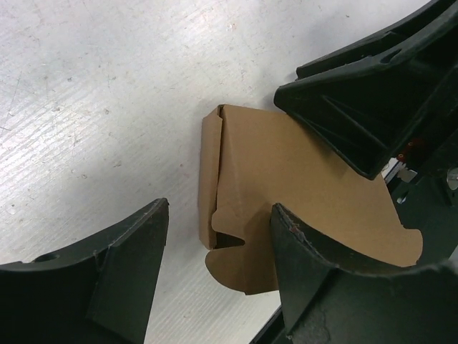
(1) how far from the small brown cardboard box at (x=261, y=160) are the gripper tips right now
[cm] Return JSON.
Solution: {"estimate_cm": 3.8}
